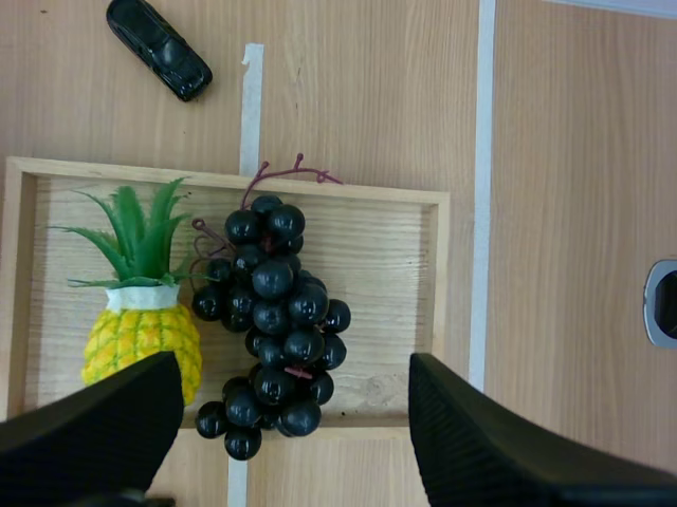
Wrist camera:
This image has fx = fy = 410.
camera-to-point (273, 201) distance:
239 mm
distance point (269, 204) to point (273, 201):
4 mm
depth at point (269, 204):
236 mm
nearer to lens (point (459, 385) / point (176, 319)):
point (459, 385)
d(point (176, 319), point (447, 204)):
177 mm
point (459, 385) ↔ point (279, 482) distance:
228 mm
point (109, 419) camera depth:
83 mm
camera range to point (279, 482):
272 mm
